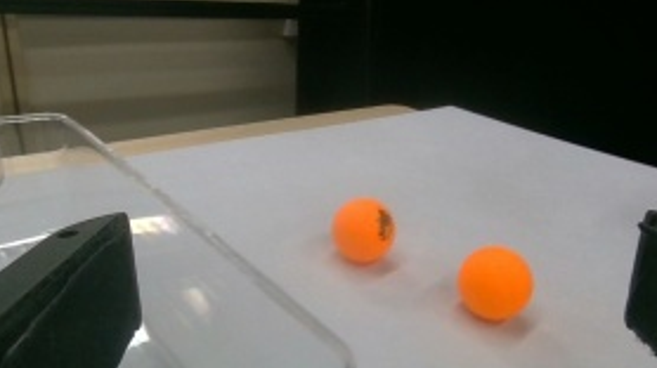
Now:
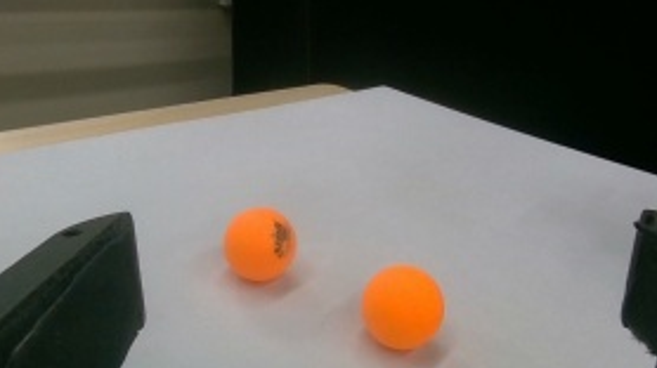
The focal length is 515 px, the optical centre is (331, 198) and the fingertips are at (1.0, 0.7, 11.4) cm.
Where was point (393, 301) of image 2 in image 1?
[487, 276]
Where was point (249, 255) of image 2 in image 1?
[356, 238]
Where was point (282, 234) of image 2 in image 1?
[385, 220]
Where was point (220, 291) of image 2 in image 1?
[328, 270]
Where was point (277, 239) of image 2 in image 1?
[381, 224]
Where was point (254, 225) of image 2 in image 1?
[360, 211]
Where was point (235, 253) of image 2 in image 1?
[342, 236]
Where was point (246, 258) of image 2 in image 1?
[353, 240]
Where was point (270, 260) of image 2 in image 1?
[375, 242]
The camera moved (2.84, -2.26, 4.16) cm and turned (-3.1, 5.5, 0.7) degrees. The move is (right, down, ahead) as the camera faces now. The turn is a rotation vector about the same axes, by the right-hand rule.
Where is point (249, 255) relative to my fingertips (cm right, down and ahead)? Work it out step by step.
Match in image 1: (356, 238)
Lens distortion: small
Corrected for the turn = (356, 238) rotated by (3.1, -5.5, -0.7) degrees = (307, 210)
Parallax in x = 307 − 249 = 58 px
Pixels from centre = 307 − 331 = -24 px
Depth = (focal length × move right − pixels from centre × move ahead) ÷ parallax = (515 × 2.84 − (-24) × 4.16) ÷ 58 = (1462.6 − (-99.84)) ÷ 58 = 1562.44 ÷ 58 = 26.9 cm
Right of the camera = (x − centre x) × depth ÷ focal length = (249 − 331) × 26.9 ÷ 515 = -4.3 cm
Down from the camera = (y − centre y) × depth ÷ focal length = (255 − 198) × 26.9 ÷ 515 = 3.0 cm
From the fingertips = (right, down, depth) − fingertips = (-4.3, 3.0, 26.9) − (1.0, 0.7, 11.4) = (-5.3, 2.3, 15.5) cm
Between the fingers? no
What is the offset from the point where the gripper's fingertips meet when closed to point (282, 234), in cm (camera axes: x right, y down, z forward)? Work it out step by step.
Match in image 1: (385, 220)
Lens distortion: small
Corrected for the turn = (385, 220) rotated by (3.1, -5.5, -0.7) degrees = (335, 192)
Parallax in x = 335 − 282 = 53 px
Pixels from centre = 335 − 331 = 4 px
Depth = (focal length × move right − pixels from centre × move ahead) ÷ parallax = (515 × 2.84 − 4 × 4.16) ÷ 53 = (1462.6 − 16.64) ÷ 53 = 1445.96 ÷ 53 = 27.3 cm
Right of the camera = (x − centre x) × depth ÷ focal length = (282 − 331) × 27.3 ÷ 515 = -2.6 cm
Down from the camera = (y − centre y) × depth ÷ focal length = (234 − 198) × 27.3 ÷ 515 = 1.9 cm
From the fingertips = (right, down, depth) − fingertips = (-2.6, 1.9, 27.3) − (1.0, 0.7, 11.4) = (-3.6, 1.2, 15.9) cm
Between the fingers? no
